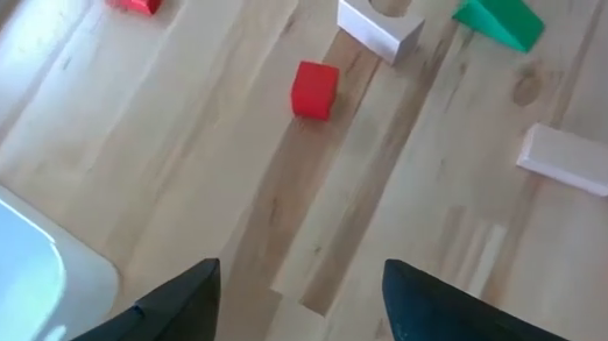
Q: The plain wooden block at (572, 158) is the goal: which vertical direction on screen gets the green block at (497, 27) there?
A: down
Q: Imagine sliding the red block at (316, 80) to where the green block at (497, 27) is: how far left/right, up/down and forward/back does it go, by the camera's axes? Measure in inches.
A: right: 5.6 in, then up: 1.9 in, then forward: 0.5 in
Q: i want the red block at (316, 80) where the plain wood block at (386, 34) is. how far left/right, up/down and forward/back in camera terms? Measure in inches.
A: right: 2.1 in, then up: 1.4 in, then forward: 0.2 in
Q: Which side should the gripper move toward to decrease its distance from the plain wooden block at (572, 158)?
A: right
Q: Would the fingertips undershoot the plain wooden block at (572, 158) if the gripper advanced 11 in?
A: no
